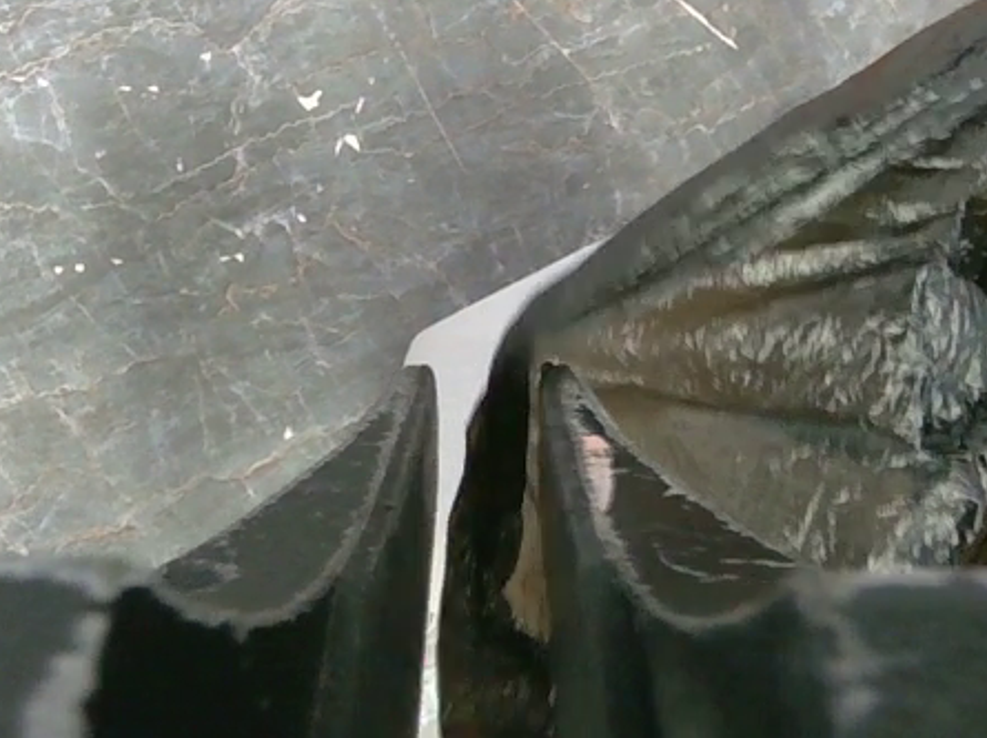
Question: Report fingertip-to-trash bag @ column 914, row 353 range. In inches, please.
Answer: 3 in.

